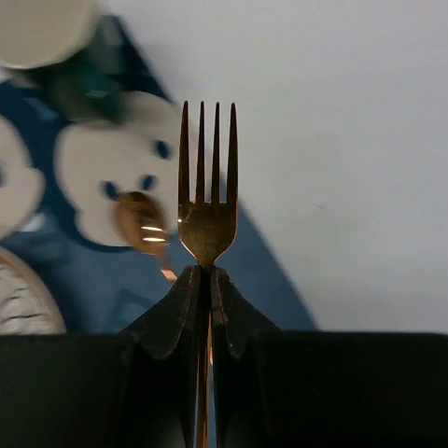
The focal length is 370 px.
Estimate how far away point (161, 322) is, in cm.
8.7
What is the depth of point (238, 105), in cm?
32.3
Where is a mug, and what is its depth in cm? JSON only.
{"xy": [57, 44], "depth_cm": 22.6}
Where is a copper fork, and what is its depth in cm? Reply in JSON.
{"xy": [206, 223], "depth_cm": 14.2}
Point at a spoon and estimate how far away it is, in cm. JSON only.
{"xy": [138, 214], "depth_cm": 30.4}
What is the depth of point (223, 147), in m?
0.32
